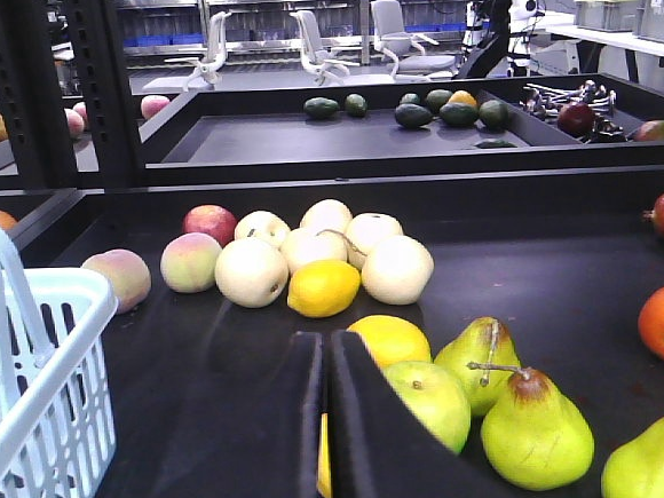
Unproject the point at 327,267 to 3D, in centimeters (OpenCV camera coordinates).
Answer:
(-0.5, 2.1, 64.7)

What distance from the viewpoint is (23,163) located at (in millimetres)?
898

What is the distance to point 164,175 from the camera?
0.96 meters

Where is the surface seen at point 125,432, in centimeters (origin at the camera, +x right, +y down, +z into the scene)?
(-18.1, 16.1, 50.3)

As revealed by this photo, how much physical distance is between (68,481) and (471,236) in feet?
2.04

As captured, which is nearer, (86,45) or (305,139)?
(86,45)

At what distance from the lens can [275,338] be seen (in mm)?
625

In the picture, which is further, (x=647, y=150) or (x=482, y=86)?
(x=482, y=86)

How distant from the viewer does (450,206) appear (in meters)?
0.89

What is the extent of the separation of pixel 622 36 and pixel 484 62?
2.075ft

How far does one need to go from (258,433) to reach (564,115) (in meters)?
1.35

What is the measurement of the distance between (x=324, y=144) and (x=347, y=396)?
4.154ft

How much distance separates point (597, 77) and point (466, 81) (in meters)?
0.36

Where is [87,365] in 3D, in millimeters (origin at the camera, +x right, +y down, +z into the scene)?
(-173, 83, 405)

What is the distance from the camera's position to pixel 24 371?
1.536ft

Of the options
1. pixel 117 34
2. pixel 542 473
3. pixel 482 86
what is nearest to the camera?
pixel 542 473

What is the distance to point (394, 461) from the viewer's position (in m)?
0.07

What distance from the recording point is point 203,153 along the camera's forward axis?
4.227ft

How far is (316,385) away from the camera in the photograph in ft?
0.31

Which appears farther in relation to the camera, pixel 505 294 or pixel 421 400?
pixel 505 294

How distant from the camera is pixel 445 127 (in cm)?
143.4

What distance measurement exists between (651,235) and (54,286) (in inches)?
30.38

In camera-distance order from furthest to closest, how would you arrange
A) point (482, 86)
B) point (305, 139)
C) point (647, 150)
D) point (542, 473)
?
point (482, 86) → point (305, 139) → point (647, 150) → point (542, 473)
